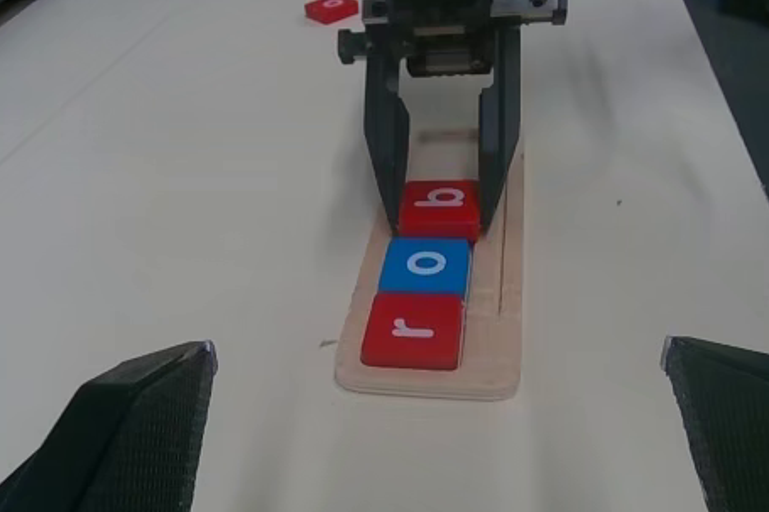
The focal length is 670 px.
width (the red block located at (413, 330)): 0.031 meters.
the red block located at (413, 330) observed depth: 0.218 meters.
